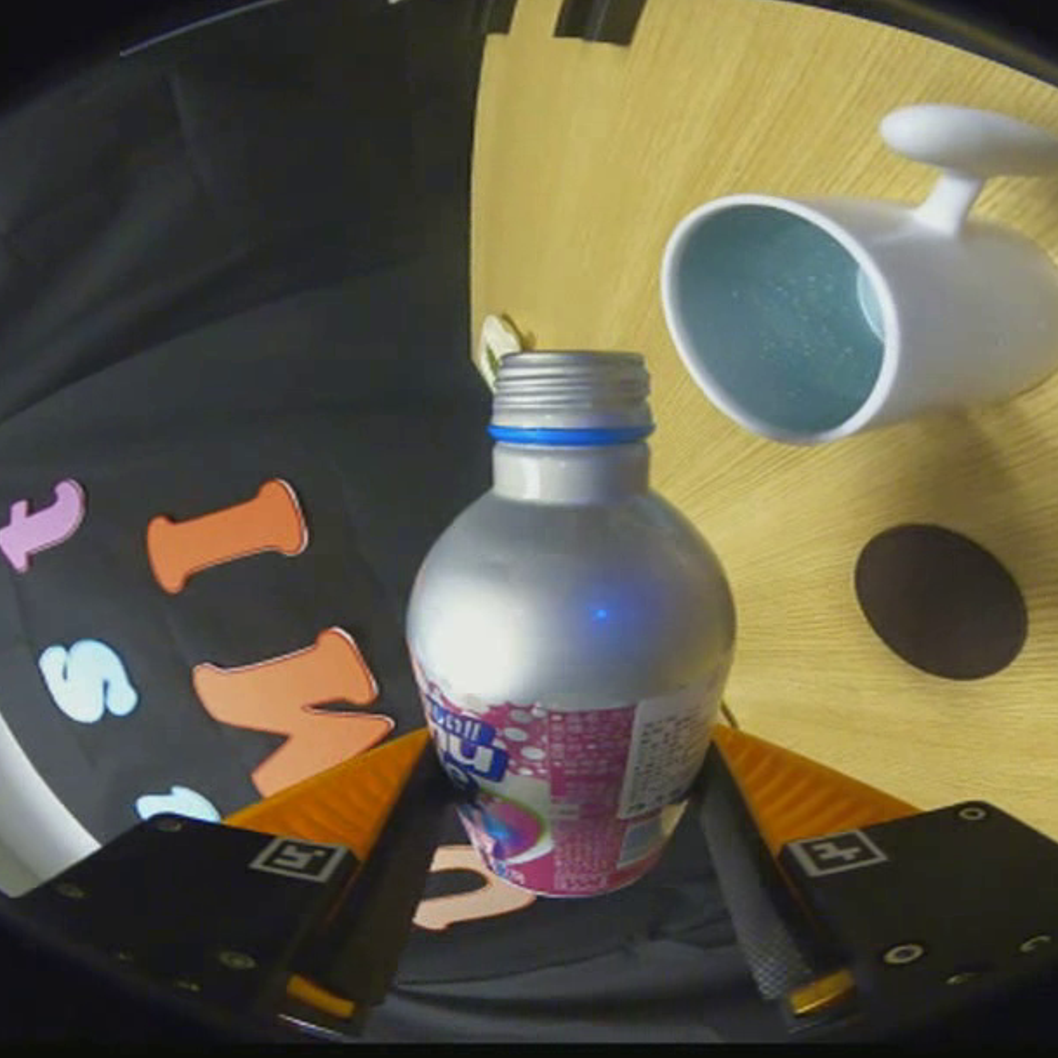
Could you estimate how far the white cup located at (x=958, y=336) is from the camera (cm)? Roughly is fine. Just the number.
8

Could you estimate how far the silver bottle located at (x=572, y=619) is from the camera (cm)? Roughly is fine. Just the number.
9

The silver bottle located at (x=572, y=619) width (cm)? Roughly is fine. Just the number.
6

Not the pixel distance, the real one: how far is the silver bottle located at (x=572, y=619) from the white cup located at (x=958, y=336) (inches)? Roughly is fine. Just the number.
3

